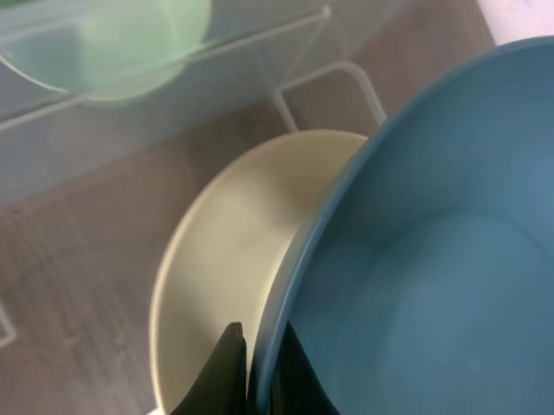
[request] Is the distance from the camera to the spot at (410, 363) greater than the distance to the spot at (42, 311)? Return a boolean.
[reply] False
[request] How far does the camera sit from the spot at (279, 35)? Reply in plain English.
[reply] From the viewpoint of this photo, the spot at (279, 35) is 27.5 centimeters away.
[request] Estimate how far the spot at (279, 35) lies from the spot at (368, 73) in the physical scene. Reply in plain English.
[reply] As the crow flies, the spot at (368, 73) to the spot at (279, 35) is 7.8 centimeters.
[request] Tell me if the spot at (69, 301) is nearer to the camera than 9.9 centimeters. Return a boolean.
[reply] False
